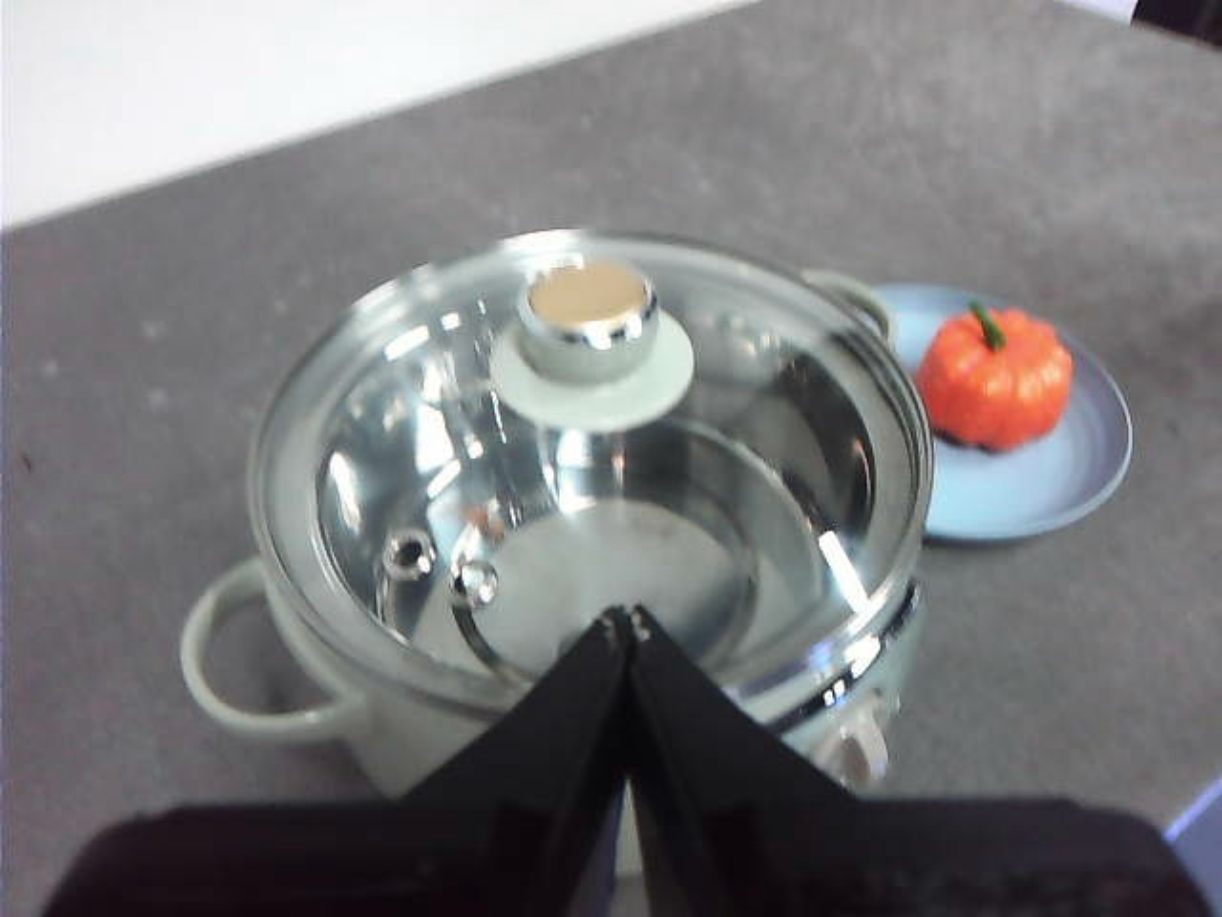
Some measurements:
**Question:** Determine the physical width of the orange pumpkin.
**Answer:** 7.5 cm.

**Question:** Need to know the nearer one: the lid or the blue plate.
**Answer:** The lid.

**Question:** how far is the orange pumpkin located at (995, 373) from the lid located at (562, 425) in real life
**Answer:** 28.3 cm.

